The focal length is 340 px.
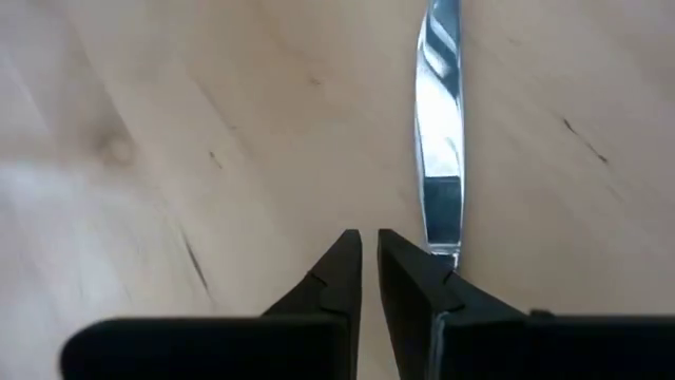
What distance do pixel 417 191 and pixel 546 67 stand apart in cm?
6.8

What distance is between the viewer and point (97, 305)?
0.600ft

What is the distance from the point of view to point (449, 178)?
0.133m

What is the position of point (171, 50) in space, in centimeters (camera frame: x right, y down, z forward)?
(-8.8, -7.3, 18.1)

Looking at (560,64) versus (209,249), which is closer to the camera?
(560,64)

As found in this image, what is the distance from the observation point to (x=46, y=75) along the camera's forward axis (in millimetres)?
206

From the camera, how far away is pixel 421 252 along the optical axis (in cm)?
8.5

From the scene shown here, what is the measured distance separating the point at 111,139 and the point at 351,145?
0.452ft

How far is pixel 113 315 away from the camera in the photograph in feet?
0.589

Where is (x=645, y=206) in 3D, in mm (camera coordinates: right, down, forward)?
(107, 7, 118)

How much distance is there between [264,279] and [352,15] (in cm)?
12.6

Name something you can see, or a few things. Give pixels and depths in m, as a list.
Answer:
- shiny knife (440, 127): 0.135 m

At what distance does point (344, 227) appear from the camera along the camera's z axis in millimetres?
147

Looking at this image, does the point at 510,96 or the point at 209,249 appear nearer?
the point at 510,96

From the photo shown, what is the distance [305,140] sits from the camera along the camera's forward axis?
6.12 inches

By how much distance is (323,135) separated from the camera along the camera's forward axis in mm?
153

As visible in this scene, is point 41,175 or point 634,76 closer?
point 634,76

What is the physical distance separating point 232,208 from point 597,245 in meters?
0.150
